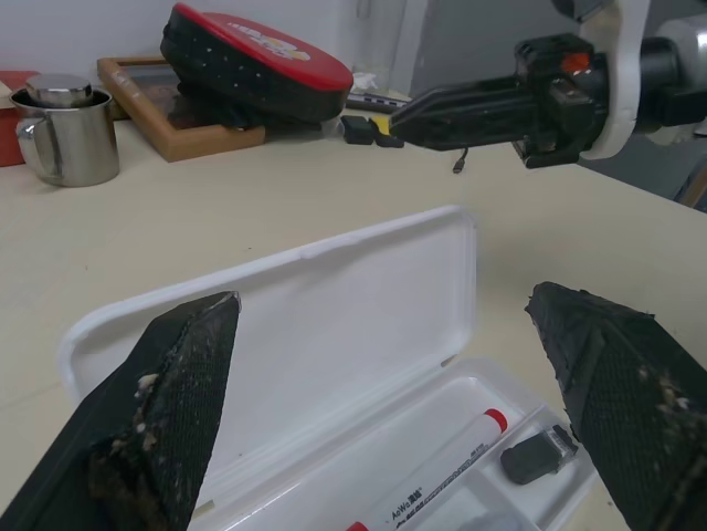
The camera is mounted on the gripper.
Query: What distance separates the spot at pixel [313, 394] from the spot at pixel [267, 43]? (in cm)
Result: Close to 47 cm.
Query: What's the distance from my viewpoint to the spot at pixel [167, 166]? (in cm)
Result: About 47 cm.
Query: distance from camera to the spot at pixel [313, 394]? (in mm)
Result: Depth: 216 mm.
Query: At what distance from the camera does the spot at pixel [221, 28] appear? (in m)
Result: The spot at pixel [221, 28] sits about 0.44 m away.
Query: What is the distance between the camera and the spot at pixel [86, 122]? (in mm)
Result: Roughly 387 mm.
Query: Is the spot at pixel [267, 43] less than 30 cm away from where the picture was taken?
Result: No
